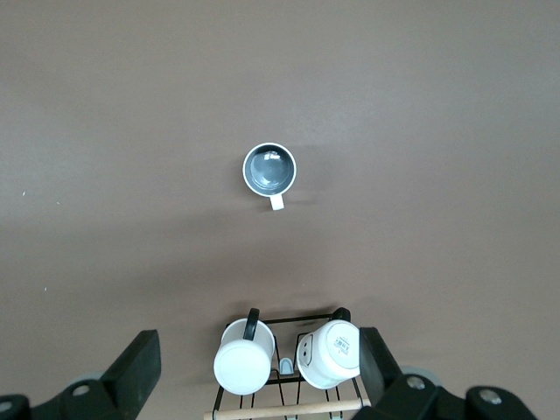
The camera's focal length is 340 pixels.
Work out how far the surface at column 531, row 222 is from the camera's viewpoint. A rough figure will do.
about 63 cm

